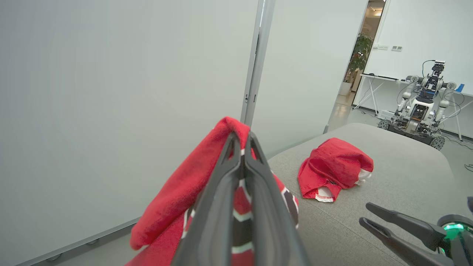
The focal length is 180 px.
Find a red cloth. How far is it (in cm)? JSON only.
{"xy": [332, 166], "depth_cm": 46.6}
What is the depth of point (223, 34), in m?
0.577
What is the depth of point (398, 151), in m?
0.733
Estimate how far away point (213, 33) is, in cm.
55.4
